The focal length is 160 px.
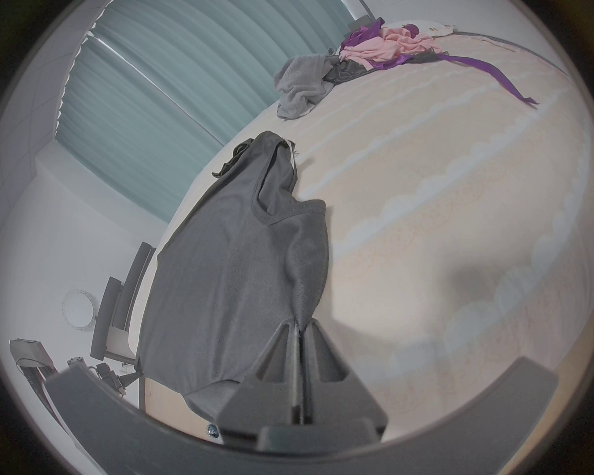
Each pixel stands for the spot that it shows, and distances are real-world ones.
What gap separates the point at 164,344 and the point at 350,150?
379mm

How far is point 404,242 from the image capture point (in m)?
0.082

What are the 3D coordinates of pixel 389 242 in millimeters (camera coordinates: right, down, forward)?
(55, 3, 88)

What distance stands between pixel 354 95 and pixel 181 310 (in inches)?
18.09

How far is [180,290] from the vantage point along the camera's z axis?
0.225 metres

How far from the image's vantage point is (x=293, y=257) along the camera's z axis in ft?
0.352

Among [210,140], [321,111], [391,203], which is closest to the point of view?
[391,203]

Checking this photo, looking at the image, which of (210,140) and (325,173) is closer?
(325,173)

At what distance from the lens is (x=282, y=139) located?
0.779ft

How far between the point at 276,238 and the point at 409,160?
12.7 cm

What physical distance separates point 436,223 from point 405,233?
0.065ft

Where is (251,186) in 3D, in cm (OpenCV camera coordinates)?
(-7.2, -8.0, 23.9)

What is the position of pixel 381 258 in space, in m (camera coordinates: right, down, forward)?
(0.049, 0.012, 0.086)

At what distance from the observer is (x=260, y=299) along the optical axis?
116 millimetres

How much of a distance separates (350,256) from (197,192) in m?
0.735

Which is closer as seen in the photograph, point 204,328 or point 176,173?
point 204,328

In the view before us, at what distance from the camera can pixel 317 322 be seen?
0.264 feet

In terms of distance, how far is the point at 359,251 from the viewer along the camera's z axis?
9.7 centimetres

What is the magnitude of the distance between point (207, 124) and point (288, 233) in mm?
1764

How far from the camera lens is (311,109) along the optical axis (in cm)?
30.0

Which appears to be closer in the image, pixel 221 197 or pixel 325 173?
pixel 325 173

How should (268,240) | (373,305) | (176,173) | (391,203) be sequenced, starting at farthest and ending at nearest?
(176,173) → (268,240) → (391,203) → (373,305)

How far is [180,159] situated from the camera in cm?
143.9
